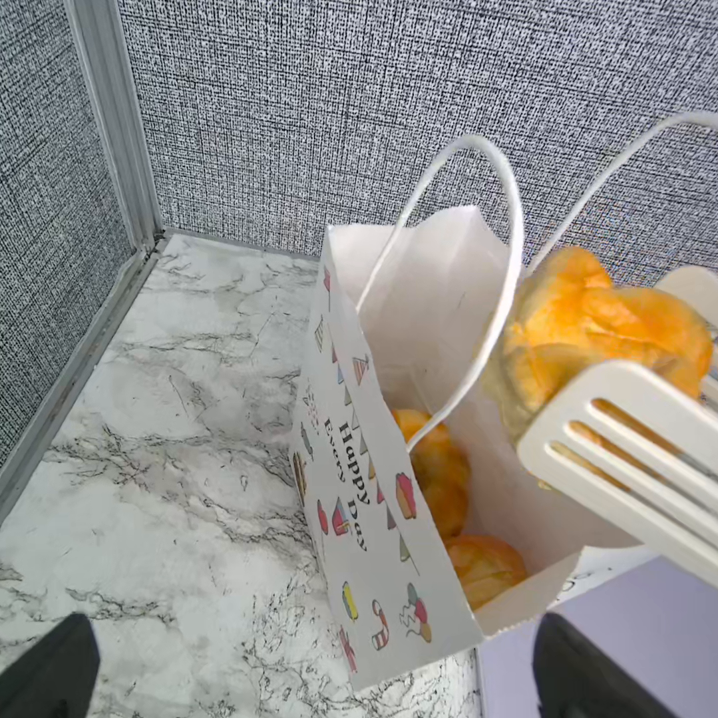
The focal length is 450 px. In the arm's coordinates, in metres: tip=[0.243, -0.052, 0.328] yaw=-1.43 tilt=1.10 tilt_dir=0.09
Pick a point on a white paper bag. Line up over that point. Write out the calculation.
White paper bag: pixel (381, 555)
Going straight down, the gripper lands at: (268, 710)
Error right in the image ≈ 0.051 m
Error up in the image ≈ 0.055 m
Image right, in the arm's axes = (cos(yaw), sin(yaw)) = (cos(-1.43), sin(-1.43)) = (0.140, -0.990)
Image up, in the arm's axes = (-sin(yaw), cos(yaw)) = (0.990, 0.140)
Move = error right × image right + error up × image up = 0.051 × (0.140, -0.990) + 0.055 × (0.990, 0.140) = (0.062, -0.043) m
Goal = tip + move = (0.243, -0.052) + (0.062, -0.043) = (0.305, -0.095) m
Distance to move = √(0.062² + (-0.043)²) = 0.075 m
Lined up before the move (within 0.02 m)? 0.075 ≥ 0.02, so no
